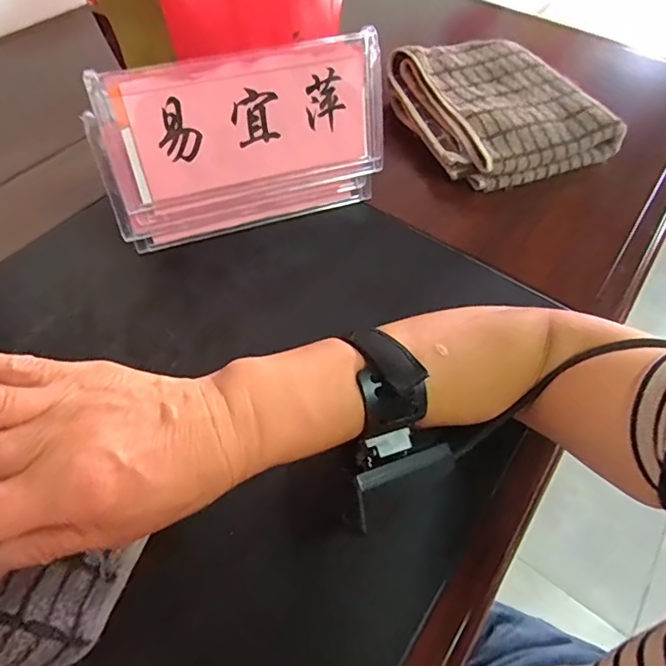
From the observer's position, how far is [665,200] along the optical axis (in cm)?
70.8

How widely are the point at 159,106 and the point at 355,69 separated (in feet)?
0.50

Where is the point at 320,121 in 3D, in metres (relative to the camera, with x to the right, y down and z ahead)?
(-0.010, -0.170, 0.399)

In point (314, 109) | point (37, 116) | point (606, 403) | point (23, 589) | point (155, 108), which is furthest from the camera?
point (37, 116)

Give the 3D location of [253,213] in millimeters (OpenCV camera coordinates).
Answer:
(-69, -104, 438)

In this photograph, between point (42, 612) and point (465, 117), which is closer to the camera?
point (42, 612)

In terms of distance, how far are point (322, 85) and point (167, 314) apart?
21.2 centimetres

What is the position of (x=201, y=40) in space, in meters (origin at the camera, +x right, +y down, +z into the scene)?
(-0.108, -0.240, 0.401)

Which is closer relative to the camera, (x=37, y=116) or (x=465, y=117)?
(x=465, y=117)

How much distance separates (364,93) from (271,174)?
9.9 cm

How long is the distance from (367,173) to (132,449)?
32.5 centimetres

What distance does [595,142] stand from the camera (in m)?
0.47

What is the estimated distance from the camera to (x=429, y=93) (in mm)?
495

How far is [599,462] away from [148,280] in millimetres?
332

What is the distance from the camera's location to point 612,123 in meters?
0.46

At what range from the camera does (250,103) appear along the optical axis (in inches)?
14.66

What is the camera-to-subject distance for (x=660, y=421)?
0.24 meters

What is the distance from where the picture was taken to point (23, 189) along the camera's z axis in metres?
0.58

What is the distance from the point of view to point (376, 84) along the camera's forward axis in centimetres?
40.2

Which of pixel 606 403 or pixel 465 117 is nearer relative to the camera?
pixel 606 403

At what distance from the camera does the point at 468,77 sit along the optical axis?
507 millimetres

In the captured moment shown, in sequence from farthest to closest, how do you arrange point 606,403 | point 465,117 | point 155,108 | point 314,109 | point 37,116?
point 37,116 > point 465,117 > point 314,109 > point 155,108 > point 606,403

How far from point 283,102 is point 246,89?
0.03 m
